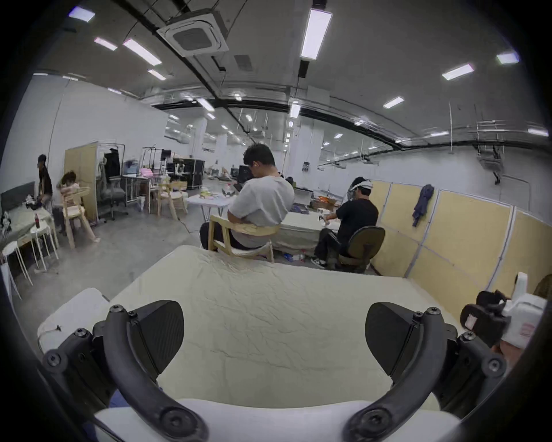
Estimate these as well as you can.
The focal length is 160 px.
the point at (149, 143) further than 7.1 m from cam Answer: nope
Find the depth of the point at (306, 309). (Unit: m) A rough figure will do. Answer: 0.7
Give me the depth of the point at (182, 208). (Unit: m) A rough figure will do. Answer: 3.2
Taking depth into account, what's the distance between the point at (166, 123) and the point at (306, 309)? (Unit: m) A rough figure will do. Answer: 7.3
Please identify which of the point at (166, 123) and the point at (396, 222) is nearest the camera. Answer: point at (396, 222)
